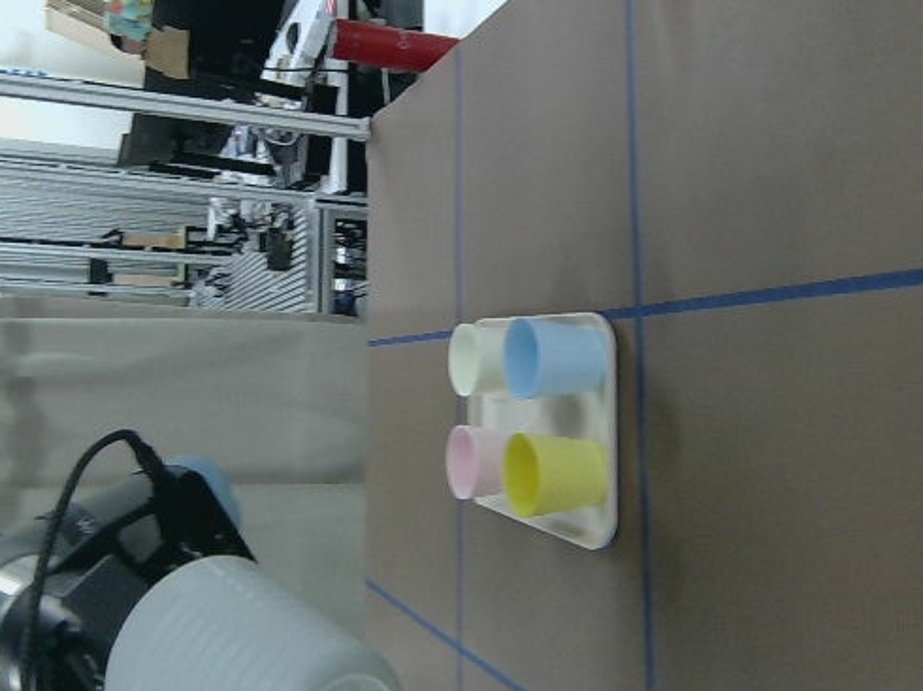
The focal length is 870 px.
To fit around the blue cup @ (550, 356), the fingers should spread 6.4 centimeters.
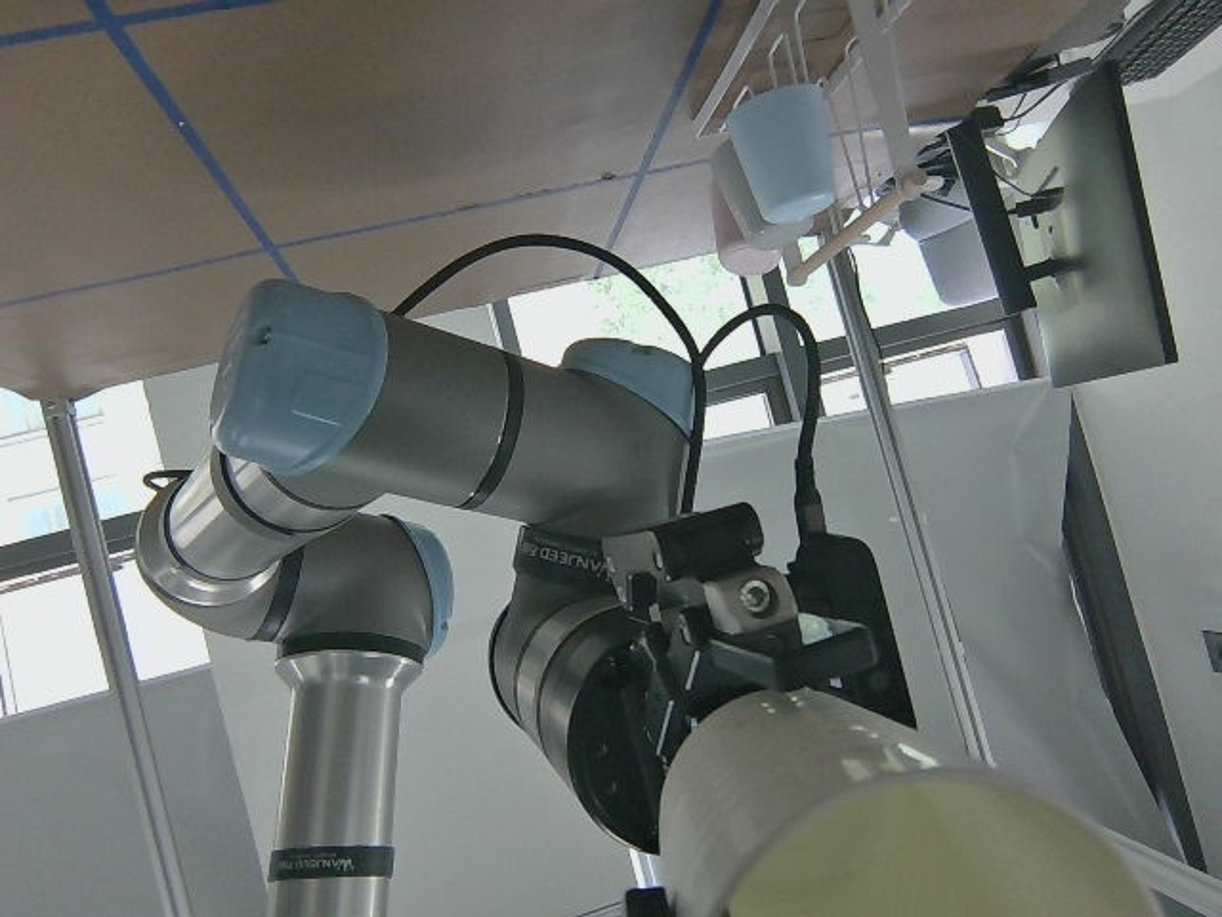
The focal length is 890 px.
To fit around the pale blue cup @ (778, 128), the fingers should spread 6.4 centimeters.
